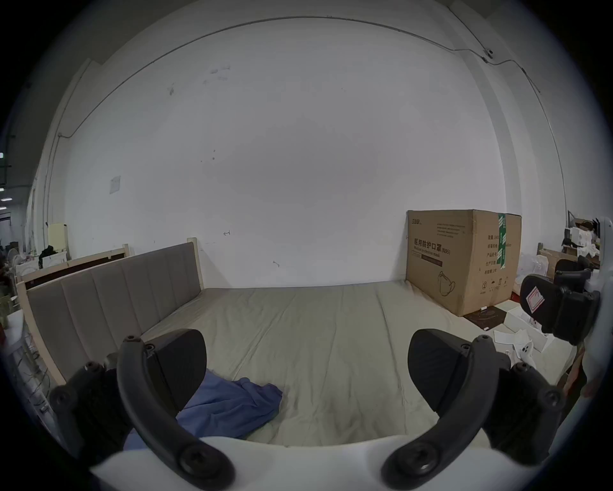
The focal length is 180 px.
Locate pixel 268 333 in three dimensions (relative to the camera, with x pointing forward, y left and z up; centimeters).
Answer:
(67.5, 15.7, -35.2)

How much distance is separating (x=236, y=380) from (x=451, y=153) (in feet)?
6.071

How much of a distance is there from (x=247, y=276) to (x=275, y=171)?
28.63 inches

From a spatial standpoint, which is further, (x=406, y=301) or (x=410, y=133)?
(x=410, y=133)

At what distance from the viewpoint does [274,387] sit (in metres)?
0.371

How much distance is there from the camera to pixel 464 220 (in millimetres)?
602

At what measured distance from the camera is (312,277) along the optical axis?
1196 millimetres

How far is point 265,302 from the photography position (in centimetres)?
96.2

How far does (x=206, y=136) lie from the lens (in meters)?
1.052

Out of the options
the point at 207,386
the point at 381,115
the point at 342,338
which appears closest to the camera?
the point at 207,386

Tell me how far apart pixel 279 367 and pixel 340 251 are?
0.827 meters

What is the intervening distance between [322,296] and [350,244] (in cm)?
38.8

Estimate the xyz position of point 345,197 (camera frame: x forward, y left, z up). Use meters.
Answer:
(1.116, -0.250, 0.311)

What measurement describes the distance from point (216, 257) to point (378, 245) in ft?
3.679

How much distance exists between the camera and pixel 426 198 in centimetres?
108.9

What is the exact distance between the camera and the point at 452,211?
0.678 metres

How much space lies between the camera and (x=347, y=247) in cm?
116.5

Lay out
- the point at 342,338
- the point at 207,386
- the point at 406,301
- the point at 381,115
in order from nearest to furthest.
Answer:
1. the point at 207,386
2. the point at 342,338
3. the point at 406,301
4. the point at 381,115

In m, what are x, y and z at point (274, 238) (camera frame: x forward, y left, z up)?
(1.162, 0.207, 0.049)

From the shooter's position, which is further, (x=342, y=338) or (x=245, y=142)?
(x=245, y=142)

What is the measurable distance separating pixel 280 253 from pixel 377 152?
945mm

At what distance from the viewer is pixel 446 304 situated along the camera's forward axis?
71.8 centimetres
